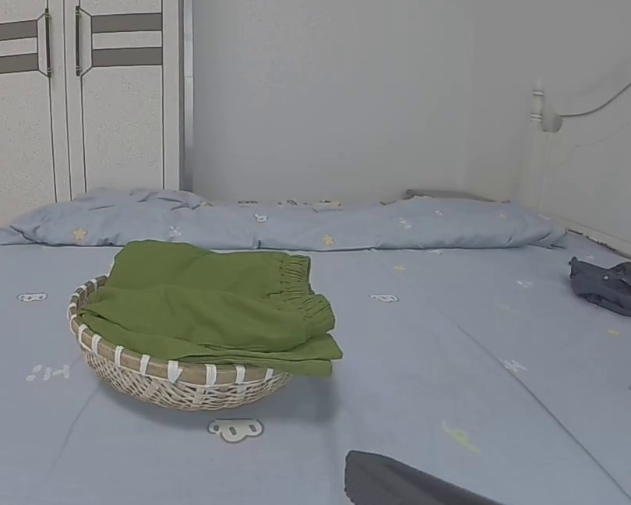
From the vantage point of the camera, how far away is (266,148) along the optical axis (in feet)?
6.42

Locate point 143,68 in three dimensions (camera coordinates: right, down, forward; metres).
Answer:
(-0.538, -0.632, 1.205)

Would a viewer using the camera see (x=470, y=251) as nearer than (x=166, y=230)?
No

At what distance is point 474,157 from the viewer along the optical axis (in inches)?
89.54

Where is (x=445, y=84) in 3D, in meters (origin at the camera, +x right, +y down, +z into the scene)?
(0.745, -0.883, 2.195)

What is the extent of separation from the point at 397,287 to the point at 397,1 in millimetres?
1791

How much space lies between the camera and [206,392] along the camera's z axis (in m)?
0.34

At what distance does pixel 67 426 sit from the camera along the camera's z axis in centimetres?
31.2

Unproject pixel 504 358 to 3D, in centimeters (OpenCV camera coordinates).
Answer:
(27.9, 14.6, 59.1)

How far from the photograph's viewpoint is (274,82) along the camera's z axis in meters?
1.88

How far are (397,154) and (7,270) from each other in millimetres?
1962

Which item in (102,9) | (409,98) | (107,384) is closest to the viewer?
(107,384)

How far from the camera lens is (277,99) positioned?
6.255ft

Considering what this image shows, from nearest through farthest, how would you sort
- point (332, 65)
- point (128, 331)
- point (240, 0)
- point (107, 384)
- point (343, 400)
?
point (128, 331) < point (107, 384) < point (343, 400) < point (240, 0) < point (332, 65)

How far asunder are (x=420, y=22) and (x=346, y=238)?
1614mm

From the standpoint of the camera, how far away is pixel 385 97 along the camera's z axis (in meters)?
2.09

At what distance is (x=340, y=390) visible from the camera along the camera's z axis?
456mm

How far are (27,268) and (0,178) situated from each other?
2.505 feet

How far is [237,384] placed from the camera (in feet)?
1.14

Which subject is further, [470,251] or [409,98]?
[409,98]

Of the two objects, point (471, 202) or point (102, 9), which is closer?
point (102, 9)

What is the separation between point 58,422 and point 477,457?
1.353 ft

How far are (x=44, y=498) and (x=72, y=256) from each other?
25.07 inches
